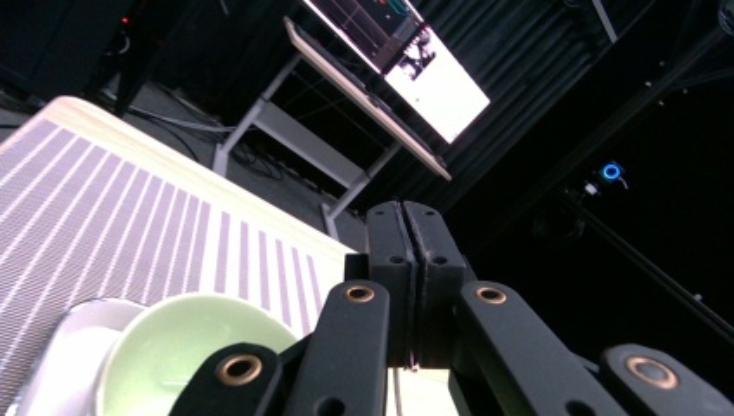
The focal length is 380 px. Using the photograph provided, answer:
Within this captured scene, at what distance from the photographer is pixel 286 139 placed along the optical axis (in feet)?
6.721

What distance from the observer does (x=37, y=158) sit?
278 millimetres

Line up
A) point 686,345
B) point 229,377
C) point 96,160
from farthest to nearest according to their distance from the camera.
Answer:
1. point 686,345
2. point 96,160
3. point 229,377

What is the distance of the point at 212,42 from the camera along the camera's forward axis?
78.73 inches

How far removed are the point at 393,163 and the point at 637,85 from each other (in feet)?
4.671

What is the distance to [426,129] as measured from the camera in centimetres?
234.2

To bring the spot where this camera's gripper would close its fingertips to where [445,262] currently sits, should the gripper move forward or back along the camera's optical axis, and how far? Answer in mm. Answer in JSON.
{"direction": "back", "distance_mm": 34}

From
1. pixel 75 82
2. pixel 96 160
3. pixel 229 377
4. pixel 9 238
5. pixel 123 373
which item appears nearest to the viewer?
pixel 229 377

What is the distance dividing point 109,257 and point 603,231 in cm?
160.6

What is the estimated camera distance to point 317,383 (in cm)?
5.0

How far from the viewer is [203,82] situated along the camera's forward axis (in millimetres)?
2097

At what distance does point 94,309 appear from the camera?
210 millimetres

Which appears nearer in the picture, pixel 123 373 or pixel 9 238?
pixel 123 373

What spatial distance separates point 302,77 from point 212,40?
50.5 cm

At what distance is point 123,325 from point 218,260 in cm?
11.7

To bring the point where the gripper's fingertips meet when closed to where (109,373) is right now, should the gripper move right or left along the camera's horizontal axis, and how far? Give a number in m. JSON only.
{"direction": "left", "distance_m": 0.109}

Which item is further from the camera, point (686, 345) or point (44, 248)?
point (686, 345)

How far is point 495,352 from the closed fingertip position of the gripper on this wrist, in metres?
0.060

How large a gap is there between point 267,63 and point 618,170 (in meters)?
1.820

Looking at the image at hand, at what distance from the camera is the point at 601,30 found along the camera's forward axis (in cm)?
239.3

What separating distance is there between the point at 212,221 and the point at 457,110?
197.2cm

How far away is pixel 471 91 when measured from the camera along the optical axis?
2.092m

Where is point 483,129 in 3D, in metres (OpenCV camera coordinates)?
(0.810, -0.550, 2.604)

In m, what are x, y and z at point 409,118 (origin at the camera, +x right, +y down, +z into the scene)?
(0.256, -0.542, 2.273)

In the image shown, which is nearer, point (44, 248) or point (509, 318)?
point (509, 318)

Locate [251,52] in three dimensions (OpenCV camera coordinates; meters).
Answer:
(-0.634, -0.856, 2.063)

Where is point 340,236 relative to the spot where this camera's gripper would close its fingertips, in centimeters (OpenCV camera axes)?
(-17.3, 16.3, 217.5)
